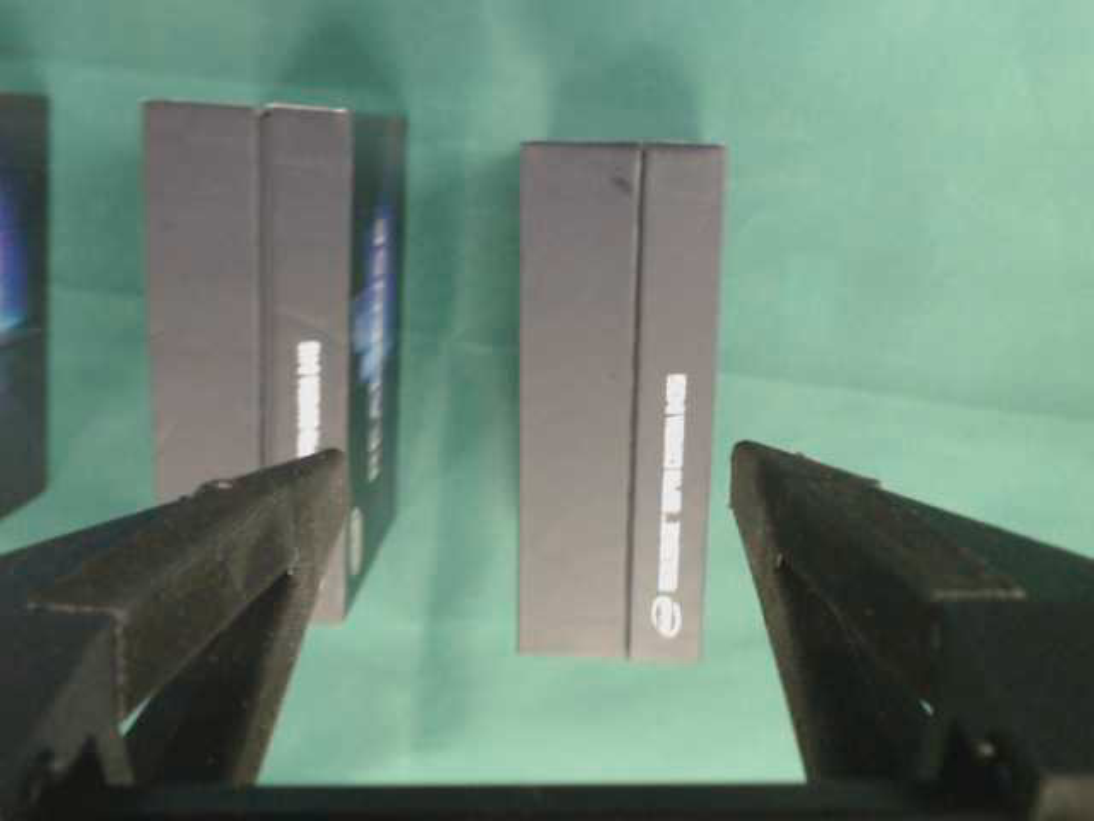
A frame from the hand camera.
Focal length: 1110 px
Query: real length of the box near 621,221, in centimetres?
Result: I'd put the box near 621,221 at 14.2 cm.
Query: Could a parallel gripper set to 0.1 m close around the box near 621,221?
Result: yes
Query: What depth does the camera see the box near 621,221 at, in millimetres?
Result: 288 mm.
